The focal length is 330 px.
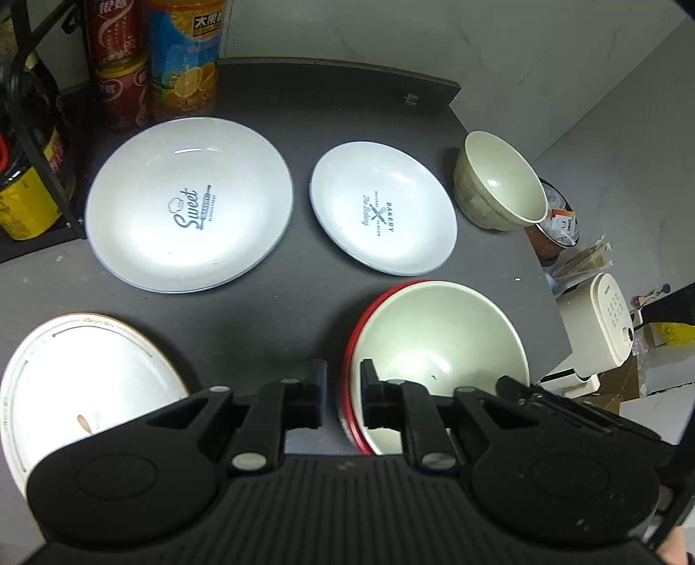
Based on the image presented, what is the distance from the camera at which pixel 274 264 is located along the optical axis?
301mm

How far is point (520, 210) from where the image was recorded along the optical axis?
0.405 metres

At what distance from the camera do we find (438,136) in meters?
0.463

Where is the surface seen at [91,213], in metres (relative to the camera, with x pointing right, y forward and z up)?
(-0.222, 0.221, 0.067)

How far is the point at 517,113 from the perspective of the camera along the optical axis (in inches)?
23.84

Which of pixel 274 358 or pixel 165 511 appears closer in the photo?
pixel 165 511

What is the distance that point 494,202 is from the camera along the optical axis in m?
0.339

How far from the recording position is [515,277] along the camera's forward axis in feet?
1.331

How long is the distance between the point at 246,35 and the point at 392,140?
0.811ft

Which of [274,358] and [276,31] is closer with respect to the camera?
[274,358]

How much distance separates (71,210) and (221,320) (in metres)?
0.174

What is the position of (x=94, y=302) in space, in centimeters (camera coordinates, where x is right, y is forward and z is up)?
(-22.2, 23.1, -1.2)

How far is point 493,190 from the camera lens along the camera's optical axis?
1.434ft

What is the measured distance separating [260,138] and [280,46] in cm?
16.7

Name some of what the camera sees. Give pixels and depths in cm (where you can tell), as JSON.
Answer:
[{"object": "black rack", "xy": [31, 143]}, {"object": "white gold-rimmed plate", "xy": [82, 383], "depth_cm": 19.8}, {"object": "cream bowl", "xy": [500, 182], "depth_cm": 42.9}]

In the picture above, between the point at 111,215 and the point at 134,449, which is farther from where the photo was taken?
the point at 111,215

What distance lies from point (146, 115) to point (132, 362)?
11.03 inches

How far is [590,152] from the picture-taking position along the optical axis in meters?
0.684
